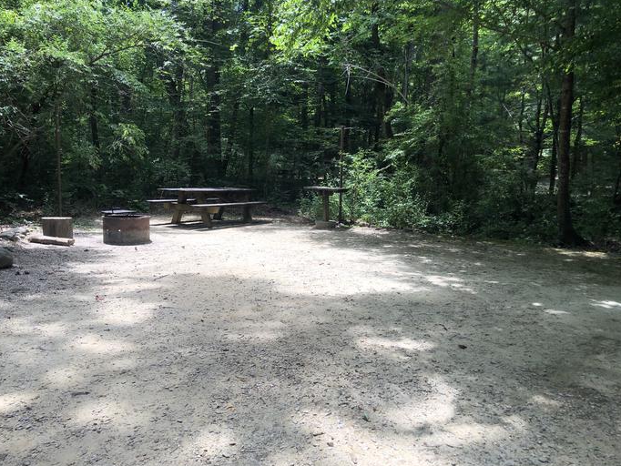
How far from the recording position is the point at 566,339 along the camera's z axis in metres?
3.35

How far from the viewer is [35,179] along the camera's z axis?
10.9 meters

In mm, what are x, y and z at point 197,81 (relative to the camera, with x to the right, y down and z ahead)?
(-4484, -5993, 17040)

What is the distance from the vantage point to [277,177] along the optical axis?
1535cm

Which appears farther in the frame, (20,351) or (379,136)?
(379,136)

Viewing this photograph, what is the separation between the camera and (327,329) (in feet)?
11.5

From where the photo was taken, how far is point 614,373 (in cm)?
276

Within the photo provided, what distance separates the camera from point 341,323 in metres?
3.64

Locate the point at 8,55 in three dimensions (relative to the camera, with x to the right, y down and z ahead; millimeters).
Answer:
(-5962, -3515, 8489)

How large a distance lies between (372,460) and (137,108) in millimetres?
13513

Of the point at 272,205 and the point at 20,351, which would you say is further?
the point at 272,205

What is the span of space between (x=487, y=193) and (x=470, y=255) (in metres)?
3.29

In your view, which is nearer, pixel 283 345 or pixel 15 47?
pixel 283 345

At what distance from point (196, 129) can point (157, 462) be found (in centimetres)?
1504

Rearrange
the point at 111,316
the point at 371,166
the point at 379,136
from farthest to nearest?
1. the point at 379,136
2. the point at 371,166
3. the point at 111,316

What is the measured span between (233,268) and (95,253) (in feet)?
7.72

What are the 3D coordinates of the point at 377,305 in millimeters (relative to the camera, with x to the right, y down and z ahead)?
(646, 699, 4171)

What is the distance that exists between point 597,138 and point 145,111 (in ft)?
44.1

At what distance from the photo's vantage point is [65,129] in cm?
1095

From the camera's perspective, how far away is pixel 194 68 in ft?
47.6

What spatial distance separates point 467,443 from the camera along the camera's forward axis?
199 centimetres

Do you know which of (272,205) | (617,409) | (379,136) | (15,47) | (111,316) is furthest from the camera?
(379,136)

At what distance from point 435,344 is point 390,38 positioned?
11231 mm
